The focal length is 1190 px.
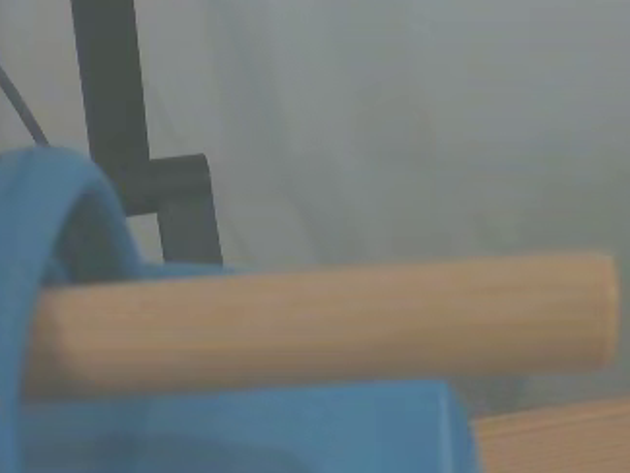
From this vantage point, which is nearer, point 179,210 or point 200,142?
point 179,210

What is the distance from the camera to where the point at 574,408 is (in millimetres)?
520

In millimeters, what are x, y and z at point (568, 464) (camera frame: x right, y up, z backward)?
(105, -95, -494)

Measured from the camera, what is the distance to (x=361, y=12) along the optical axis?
67.8 cm

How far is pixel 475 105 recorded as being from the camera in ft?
2.45

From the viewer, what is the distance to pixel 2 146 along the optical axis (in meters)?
0.68

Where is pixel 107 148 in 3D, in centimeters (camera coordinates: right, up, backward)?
(-9.1, 3.9, -52.8)

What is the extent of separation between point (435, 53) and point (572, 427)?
28.0cm

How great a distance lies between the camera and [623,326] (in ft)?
3.08

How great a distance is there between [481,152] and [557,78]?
6.8 cm

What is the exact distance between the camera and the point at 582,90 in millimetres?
760

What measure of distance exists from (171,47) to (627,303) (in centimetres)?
44.0

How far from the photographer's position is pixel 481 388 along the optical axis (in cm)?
95.8

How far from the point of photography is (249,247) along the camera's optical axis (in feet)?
2.56

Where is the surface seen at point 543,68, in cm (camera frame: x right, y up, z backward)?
(14.2, 10.5, -74.0)

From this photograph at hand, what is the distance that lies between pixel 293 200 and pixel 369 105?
8.3 centimetres

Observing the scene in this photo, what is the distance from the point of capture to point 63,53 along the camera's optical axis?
644 millimetres

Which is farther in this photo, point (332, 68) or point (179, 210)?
point (332, 68)

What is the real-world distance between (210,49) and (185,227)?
16.1cm

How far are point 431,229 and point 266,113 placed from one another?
0.16 m
